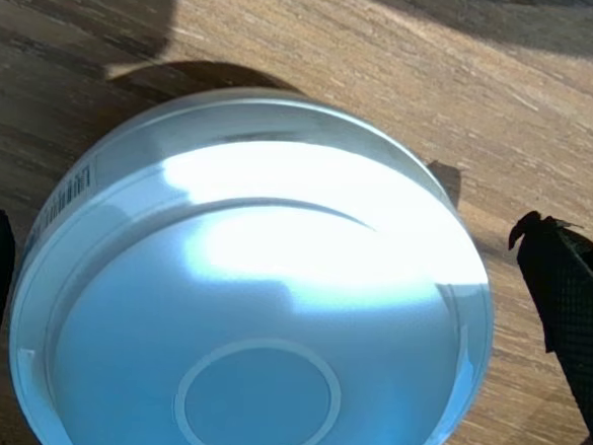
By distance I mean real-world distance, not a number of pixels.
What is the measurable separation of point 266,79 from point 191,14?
0.020m

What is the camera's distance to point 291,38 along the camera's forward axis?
13.6cm

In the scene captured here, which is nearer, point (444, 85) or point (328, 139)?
point (328, 139)

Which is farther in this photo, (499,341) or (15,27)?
(499,341)

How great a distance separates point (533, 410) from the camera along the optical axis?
0.641 ft

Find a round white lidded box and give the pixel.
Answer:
(254,332)

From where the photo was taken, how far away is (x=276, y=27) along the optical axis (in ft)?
0.443

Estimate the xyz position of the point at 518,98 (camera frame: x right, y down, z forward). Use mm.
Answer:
(46, -26, 151)

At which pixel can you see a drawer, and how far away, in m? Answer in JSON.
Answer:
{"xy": [442, 48], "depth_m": 0.143}

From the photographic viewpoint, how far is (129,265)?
8.4 cm

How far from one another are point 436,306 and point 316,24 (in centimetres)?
6.8

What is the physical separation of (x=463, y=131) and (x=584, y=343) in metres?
0.062

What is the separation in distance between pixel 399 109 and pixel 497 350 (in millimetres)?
74

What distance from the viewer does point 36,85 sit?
13.0 cm

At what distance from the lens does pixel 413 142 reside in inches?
5.98

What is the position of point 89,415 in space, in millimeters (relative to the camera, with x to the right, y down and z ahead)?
(-30, 28, 92)

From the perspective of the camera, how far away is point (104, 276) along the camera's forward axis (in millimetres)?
85

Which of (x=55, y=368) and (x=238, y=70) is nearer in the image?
(x=55, y=368)

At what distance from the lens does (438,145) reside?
0.502 ft
